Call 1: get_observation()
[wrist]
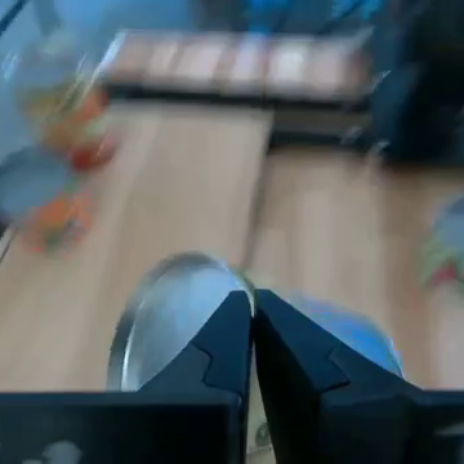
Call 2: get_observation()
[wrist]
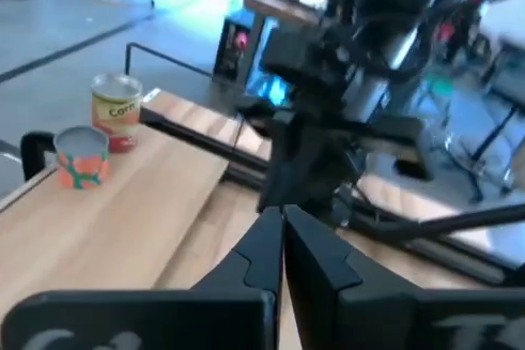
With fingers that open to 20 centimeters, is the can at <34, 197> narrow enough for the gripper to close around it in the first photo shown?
Yes.
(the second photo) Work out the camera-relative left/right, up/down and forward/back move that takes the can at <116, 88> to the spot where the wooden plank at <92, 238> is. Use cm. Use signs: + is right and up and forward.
(-0.1, -18.8, -7.0)
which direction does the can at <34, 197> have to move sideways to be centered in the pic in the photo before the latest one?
right
